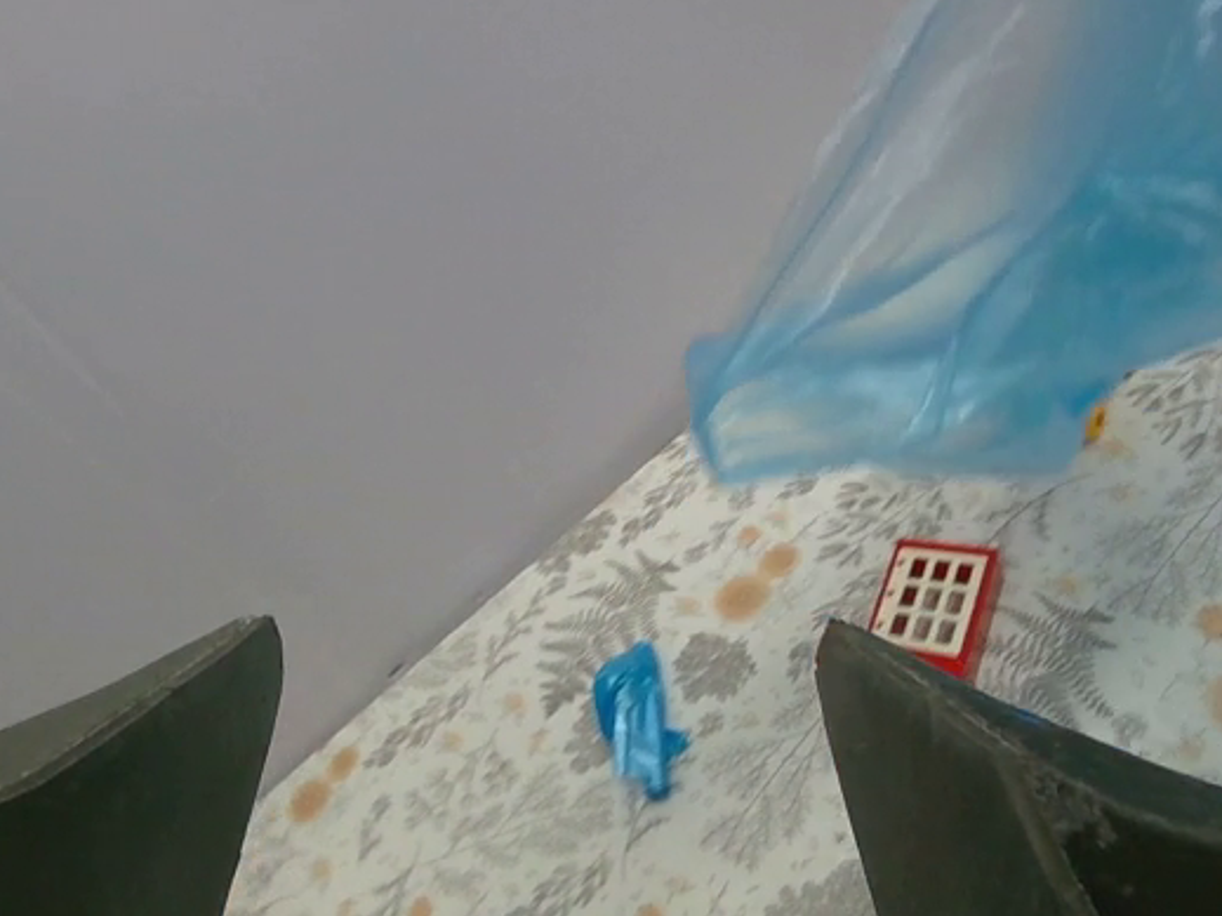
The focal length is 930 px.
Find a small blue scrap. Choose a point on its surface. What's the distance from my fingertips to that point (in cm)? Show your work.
Where the fingertips would meet: at (549, 640), depth ≈ 14.9 cm
Small blue scrap: at (627, 686), depth ≈ 65.1 cm
Ahead = object depth - fingertip depth = 65.1 - 14.9 = 50.2 cm
Right of the fingertips ≈ 5.0 cm
Down from the fingertips ≈ 9.3 cm
Straight-line distance = sqrt(ahead^2 + right^2 + down^2) = sqrt(50.2^2 + 5.0^2 + 9.3^2) = 51.3 cm
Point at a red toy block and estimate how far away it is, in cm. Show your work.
Position in the image: (935, 603)
Opposite edges: (882, 586), (989, 617)
Apparent size = sqrt((989 - 882)^2 + (617 - 586)^2) = 111 px
Actual size ≈ 6.6 cm
Distance from the camera = focal length * actual size / apparent size = 930 * 6.6 / 111 = 55.3 cm
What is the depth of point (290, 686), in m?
0.761
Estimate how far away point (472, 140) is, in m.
0.642
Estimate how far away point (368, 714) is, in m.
0.791
